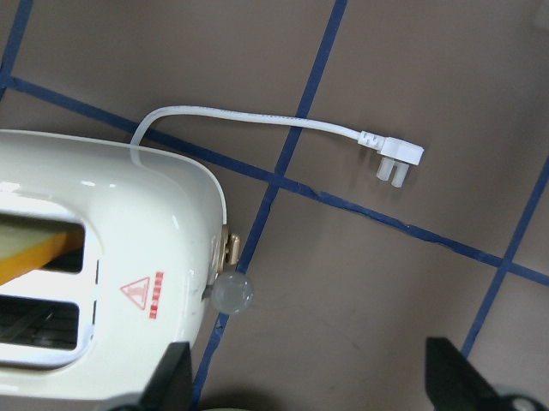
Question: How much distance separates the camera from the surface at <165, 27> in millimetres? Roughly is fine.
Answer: The depth of the surface at <165, 27> is 331 mm.

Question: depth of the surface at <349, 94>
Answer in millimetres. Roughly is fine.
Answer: The surface at <349, 94> appears at a camera distance of 349 mm.

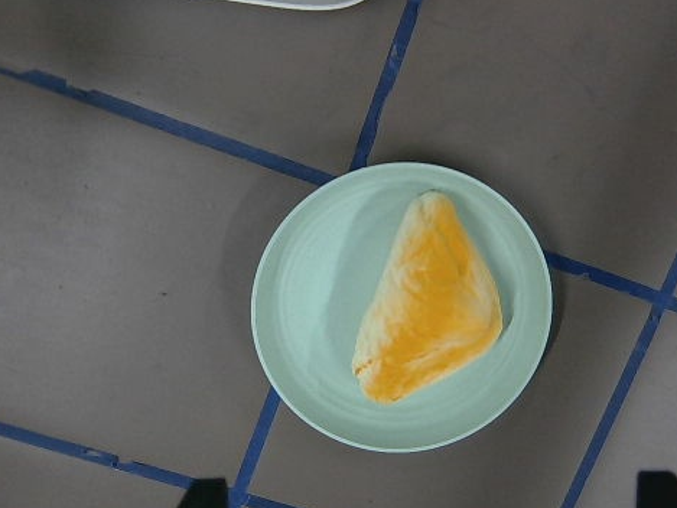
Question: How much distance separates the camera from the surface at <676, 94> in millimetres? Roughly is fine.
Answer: The depth of the surface at <676, 94> is 437 mm.

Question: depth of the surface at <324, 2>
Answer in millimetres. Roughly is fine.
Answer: The surface at <324, 2> appears at a camera distance of 401 mm.

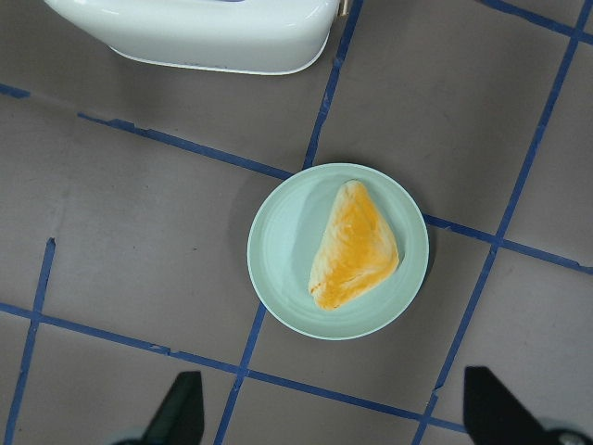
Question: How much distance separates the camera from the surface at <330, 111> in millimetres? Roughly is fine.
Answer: The depth of the surface at <330, 111> is 467 mm.

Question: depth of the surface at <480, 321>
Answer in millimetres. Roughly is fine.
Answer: The surface at <480, 321> appears at a camera distance of 517 mm.

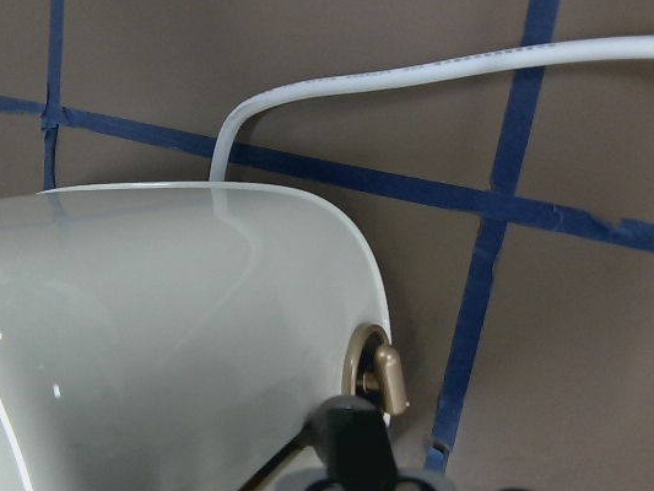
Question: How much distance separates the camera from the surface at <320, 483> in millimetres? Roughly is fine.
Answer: The depth of the surface at <320, 483> is 118 mm.

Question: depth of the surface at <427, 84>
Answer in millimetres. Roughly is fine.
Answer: The surface at <427, 84> appears at a camera distance of 222 mm.

